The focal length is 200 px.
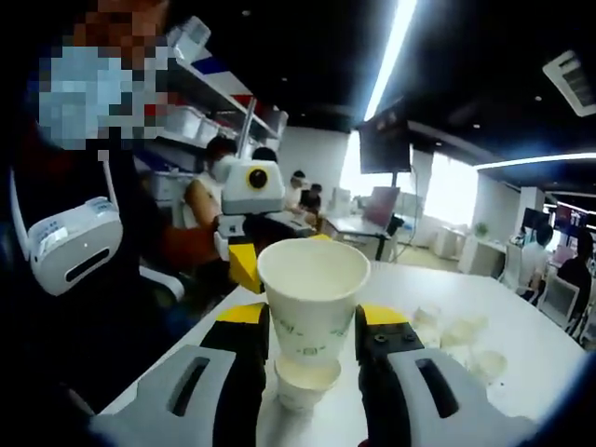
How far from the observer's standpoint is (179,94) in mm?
1437

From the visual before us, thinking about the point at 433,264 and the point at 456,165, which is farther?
the point at 456,165

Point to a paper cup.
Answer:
(311, 297)

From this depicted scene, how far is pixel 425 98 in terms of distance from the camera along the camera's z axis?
2.409 m

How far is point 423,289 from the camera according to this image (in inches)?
23.38

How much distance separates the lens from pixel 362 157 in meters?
1.254

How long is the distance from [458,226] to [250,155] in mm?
5216

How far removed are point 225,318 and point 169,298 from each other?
1.863 feet

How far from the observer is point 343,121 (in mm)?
4248

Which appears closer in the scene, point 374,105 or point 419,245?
point 374,105

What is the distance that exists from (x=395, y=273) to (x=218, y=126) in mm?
1970

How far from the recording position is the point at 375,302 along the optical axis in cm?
48.8

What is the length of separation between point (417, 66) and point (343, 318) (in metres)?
2.875

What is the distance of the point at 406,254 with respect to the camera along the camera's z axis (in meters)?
3.889

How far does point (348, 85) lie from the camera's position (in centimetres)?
259.7

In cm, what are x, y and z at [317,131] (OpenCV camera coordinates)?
(18.3, -217.0, 477.1)

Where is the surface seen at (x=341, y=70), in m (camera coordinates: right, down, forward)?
(0.441, -2.054, 2.208)

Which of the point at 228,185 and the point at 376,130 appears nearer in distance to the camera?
the point at 228,185
